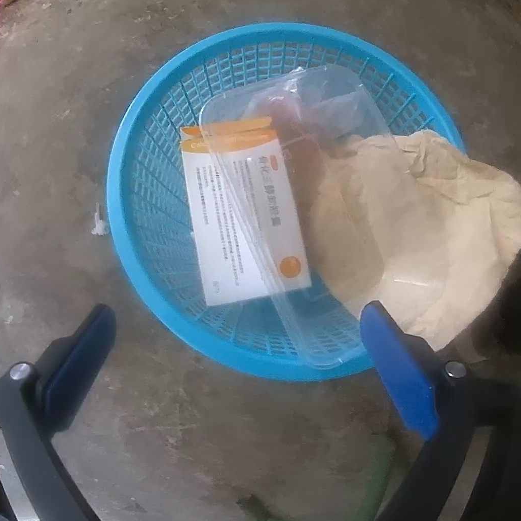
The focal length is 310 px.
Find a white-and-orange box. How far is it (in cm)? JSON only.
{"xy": [235, 266], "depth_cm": 19.9}
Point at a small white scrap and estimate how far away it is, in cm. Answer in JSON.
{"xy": [100, 227], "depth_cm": 39.8}
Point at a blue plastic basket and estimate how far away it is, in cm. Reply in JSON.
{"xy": [148, 213], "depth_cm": 20.2}
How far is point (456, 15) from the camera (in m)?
0.514
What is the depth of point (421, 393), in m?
0.060
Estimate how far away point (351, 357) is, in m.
0.161
